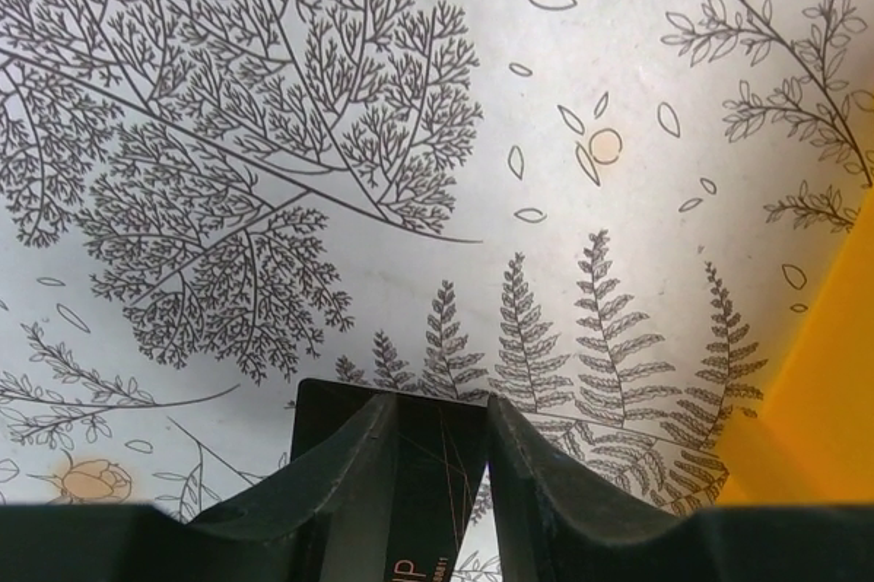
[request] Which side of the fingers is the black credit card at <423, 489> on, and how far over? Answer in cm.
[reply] 0.5 cm to the left
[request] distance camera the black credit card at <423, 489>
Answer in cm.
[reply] Approx. 16.4 cm
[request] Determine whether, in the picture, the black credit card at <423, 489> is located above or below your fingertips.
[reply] Below
